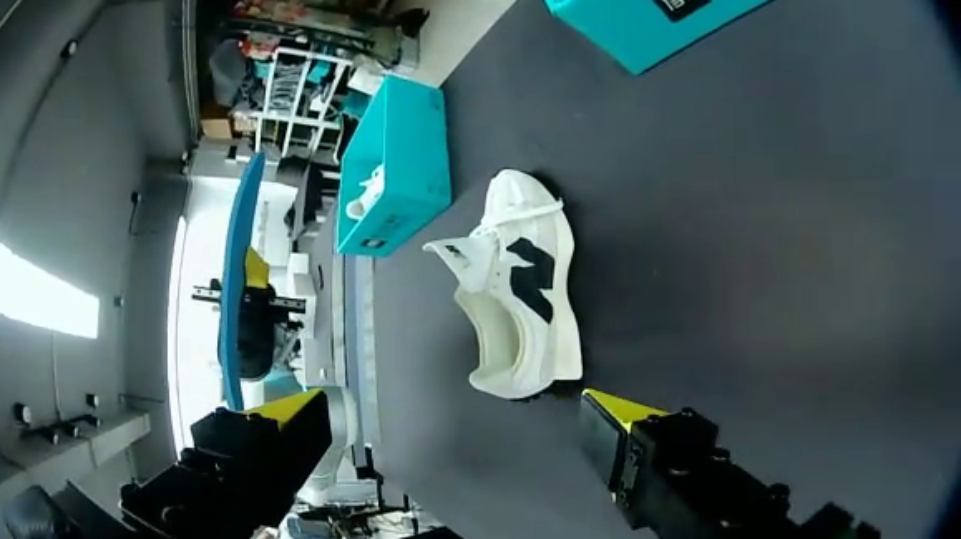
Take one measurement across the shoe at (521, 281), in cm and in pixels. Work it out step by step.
Actual size ≈ 13.6 cm
Opposite edges: (459, 303), (569, 266)
Size in pixels = sqrt((569 - 459)^2 + (303 - 266)^2) = 116 px
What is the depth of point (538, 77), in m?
0.460
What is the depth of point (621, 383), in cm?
32.4
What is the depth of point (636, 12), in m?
0.228
